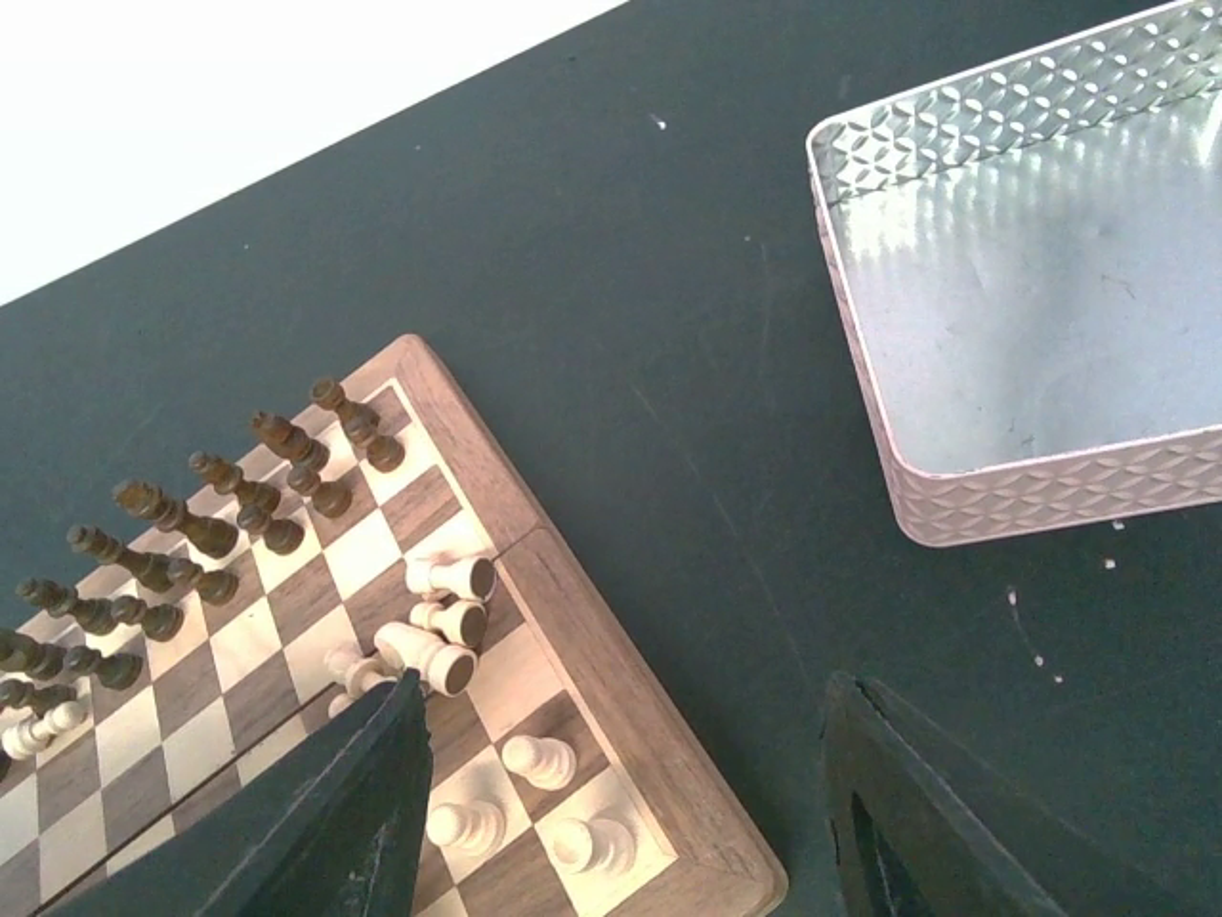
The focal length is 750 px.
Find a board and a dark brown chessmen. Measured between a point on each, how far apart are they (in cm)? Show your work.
Board: at (226, 696), depth ~ 29.6 cm
Dark brown chessmen: at (142, 497), depth ~ 30.2 cm
Offset in the image plane ~ 8.7 cm
Depth offset = 30.2 - 29.6 = 0.6 cm
Total distance = sqrt(offset in the image plane**2 + depth offset**2) = sqrt(8.7**2 + 0.6**2) = 8.7 cm
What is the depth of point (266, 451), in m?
0.362
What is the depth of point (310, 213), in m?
0.508
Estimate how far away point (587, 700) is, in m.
0.243
